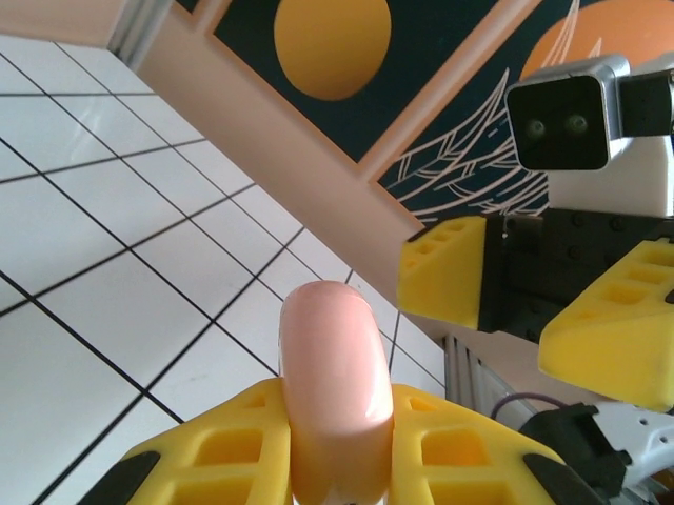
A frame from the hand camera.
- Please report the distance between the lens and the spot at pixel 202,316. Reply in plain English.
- The camera is 377 millimeters from the spot at pixel 202,316.
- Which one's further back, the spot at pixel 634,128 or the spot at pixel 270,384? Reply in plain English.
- The spot at pixel 634,128 sits farther back.
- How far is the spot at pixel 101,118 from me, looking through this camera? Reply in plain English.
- 486 millimeters from the camera.
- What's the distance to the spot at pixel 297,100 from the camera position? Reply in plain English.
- Its depth is about 658 millimeters.
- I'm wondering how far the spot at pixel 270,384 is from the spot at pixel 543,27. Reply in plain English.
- roughly 645 millimeters
